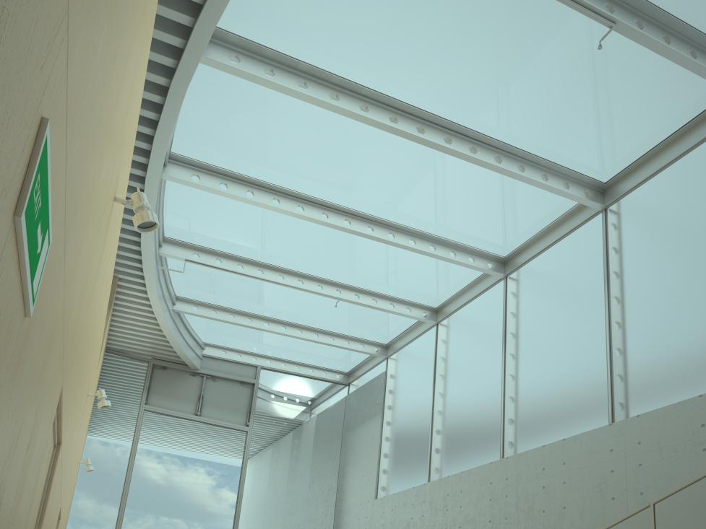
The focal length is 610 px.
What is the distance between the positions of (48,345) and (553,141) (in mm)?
6106

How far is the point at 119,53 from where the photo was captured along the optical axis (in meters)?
1.84

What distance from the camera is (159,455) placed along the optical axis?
10361mm

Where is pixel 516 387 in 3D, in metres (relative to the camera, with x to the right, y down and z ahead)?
(2.02, 1.48, 7.49)

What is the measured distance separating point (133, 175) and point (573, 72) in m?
4.26

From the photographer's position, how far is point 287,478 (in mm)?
11121

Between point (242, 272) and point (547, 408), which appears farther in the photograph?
point (242, 272)

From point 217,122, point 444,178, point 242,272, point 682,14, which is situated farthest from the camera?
point 242,272

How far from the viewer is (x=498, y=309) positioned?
8.50 m

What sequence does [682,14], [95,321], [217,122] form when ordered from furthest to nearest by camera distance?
[217,122] > [682,14] > [95,321]

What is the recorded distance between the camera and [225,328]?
36.3 feet

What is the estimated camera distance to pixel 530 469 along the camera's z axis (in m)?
6.63

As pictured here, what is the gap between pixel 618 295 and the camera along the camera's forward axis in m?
6.52

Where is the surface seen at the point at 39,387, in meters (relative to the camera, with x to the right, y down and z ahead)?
(-0.74, 0.28, 1.41)

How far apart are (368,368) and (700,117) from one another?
7.03m

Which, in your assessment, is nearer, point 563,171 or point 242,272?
point 563,171

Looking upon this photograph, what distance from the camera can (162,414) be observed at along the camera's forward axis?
10.8m

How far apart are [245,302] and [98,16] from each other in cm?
901

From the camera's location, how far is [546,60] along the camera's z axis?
19.4ft

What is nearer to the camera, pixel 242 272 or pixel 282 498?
pixel 242 272

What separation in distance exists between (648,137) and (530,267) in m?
2.05

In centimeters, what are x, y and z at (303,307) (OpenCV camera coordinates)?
(-80, 69, 1019)

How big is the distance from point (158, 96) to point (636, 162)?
472 centimetres
